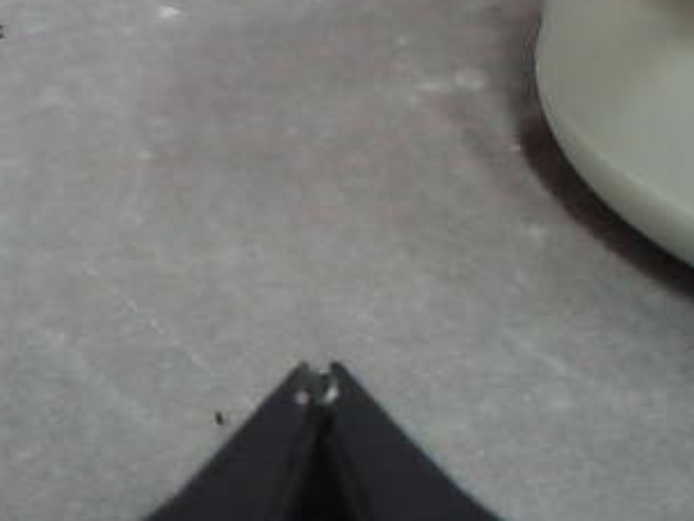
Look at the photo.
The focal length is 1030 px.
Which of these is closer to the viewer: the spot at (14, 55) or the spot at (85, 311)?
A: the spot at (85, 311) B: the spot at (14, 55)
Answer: A
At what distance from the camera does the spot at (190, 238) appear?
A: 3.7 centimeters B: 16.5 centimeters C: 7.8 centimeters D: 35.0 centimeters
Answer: D
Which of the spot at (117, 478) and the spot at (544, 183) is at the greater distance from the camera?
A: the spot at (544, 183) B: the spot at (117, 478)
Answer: A
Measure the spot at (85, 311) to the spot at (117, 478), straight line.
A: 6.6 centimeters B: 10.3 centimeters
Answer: A
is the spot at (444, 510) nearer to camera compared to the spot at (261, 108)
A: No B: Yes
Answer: B
